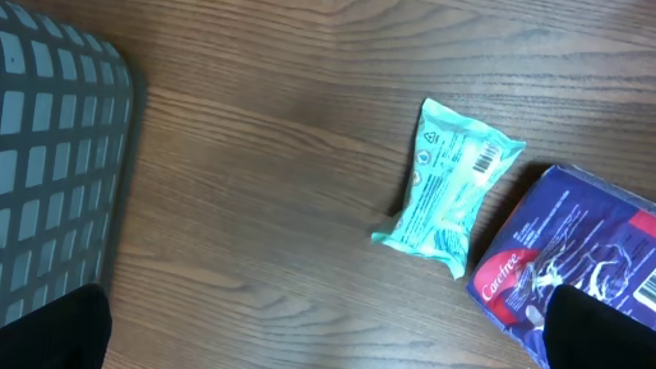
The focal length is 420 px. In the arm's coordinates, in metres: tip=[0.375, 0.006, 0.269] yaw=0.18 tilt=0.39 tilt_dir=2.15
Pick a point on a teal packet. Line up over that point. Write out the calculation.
Teal packet: at (448, 190)
Spot straight below the gripper: (367, 170)
Error right in the picture ≈ 0.065 m
Error up in the picture ≈ -0.011 m
Picture right, in the arm's axes = (cos(yaw), sin(yaw)) = (cos(0.18), sin(0.18)) = (0.984, 0.179)
Picture up, in the arm's axes = (-sin(yaw), cos(yaw)) = (-0.179, 0.984)
Move = error right · picture right + error up · picture up = 0.065 · (0.984, 0.179) + (-0.011) · (-0.179, 0.984) = (0.066, 0.001) m
Target = tip + move = (0.375, 0.006) + (0.066, 0.001) = (0.441, 0.007) m
Length of the move = √(0.066² + 0.001²) = 0.066 m
Already lined up (within 0.02 m)? 0.066 ≥ 0.02, so no
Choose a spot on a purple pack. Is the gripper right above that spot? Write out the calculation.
Purple pack: at (605, 270)
Spot straight below the gripper: (367, 170)
Error right in the picture ≈ 0.148 m
Error up in the picture ≈ -0.044 m
Picture right, in the arm's axes = (cos(yaw), sin(yaw)) = (cos(0.18), sin(0.18)) = (0.984, 0.179)
Picture up, in the arm's axes = (-sin(yaw), cos(yaw)) = (-0.179, 0.984)
Move = error right · picture right + error up · picture up = 0.148 · (0.984, 0.179) + (-0.044) · (-0.179, 0.984) = (0.154, -0.017) m
Target = tip + move = (0.375, 0.006) + (0.154, -0.017) = (0.529, -0.011) m
Length of the move = √(0.154² + (-0.017)²) = 0.155 m
Lined up (within 0.02 m)? 0.155 ≥ 0.02, so no
